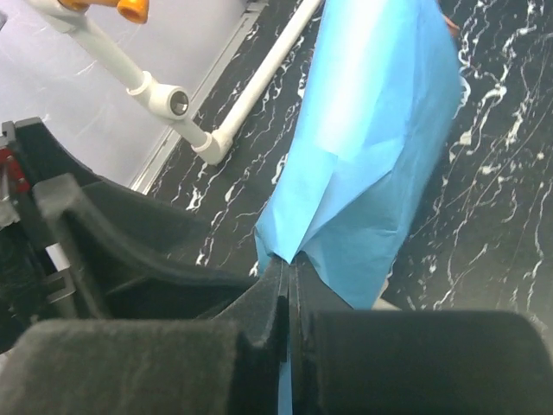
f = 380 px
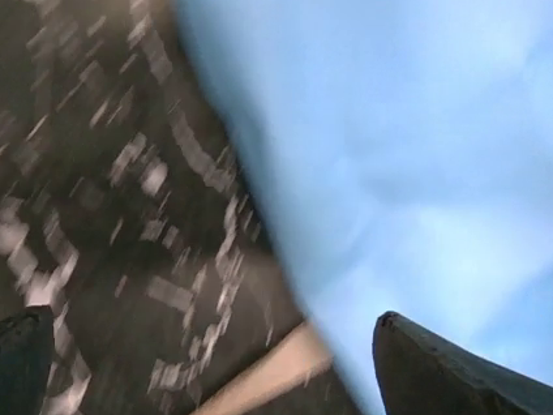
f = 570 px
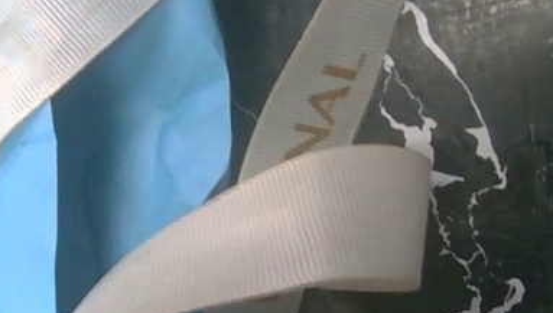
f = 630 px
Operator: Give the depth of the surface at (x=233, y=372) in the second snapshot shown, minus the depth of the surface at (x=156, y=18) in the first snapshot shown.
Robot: -42.4 centimeters.
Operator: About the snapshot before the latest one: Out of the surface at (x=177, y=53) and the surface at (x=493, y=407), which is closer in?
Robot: The surface at (x=493, y=407).
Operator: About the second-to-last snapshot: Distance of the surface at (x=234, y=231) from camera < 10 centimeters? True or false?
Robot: False.
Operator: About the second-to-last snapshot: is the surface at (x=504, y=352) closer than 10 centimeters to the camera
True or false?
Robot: False.
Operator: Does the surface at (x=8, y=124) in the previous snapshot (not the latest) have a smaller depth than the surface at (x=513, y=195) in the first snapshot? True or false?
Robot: True.
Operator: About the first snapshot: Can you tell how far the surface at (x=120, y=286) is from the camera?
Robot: 13.7 centimeters.
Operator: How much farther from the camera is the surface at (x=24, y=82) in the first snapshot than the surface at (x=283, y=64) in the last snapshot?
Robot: 37.0 centimeters.
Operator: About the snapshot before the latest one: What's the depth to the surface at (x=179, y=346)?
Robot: 21.4 centimeters.
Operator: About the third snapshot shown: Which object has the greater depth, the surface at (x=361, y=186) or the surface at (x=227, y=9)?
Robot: The surface at (x=227, y=9).
